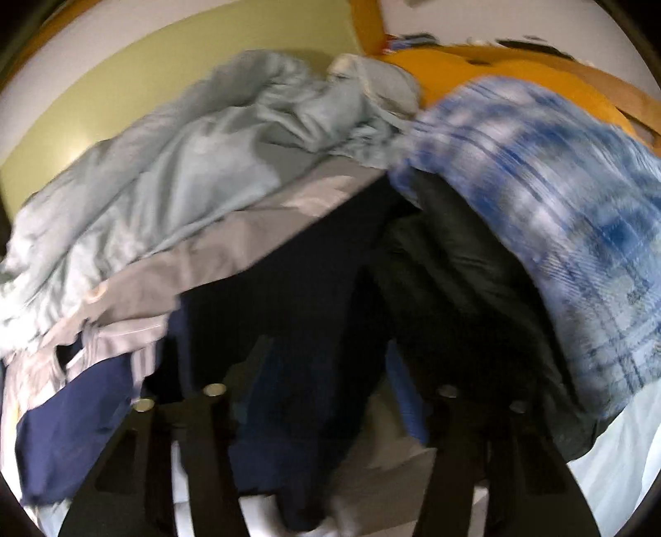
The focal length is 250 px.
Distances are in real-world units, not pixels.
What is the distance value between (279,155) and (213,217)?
162mm

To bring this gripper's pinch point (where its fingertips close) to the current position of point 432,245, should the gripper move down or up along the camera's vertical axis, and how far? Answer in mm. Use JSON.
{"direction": "up", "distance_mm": 54}

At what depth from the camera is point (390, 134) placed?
464 millimetres

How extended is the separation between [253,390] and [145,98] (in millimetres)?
850

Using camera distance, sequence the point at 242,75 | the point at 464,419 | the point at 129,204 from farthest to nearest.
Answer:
the point at 242,75, the point at 129,204, the point at 464,419

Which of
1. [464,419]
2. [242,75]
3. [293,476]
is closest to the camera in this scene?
[464,419]

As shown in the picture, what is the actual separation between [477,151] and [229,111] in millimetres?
464

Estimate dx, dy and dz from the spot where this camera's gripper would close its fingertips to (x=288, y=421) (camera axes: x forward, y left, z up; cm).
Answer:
(0.9, 2.6, -5.4)

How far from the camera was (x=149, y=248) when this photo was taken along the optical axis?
35.6 cm

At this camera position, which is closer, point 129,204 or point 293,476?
point 293,476

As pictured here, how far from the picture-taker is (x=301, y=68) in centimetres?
53.1

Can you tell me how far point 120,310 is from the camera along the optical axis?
0.942 feet

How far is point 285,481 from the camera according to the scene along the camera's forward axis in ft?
0.377

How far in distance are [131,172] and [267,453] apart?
19.40 inches

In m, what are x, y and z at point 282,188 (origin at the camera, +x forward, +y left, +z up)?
(0.427, 0.082, 0.155)

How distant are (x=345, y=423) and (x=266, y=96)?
2.204 ft

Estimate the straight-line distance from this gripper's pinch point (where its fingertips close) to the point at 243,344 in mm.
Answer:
87

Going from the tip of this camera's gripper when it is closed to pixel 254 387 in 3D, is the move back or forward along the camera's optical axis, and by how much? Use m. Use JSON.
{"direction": "back", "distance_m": 0.051}

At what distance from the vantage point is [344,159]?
48.2 cm

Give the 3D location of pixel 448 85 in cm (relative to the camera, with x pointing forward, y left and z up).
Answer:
(35.6, -23.6, 37.6)

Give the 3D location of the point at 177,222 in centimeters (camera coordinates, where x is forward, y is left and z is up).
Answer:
(36.7, 25.5, 9.1)

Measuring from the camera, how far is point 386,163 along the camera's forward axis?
413 millimetres

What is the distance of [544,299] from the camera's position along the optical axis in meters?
0.069

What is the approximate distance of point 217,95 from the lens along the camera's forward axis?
0.405 meters

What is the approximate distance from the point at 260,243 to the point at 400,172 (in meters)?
0.192

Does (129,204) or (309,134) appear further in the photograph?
(309,134)

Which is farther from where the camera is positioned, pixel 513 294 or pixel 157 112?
pixel 157 112
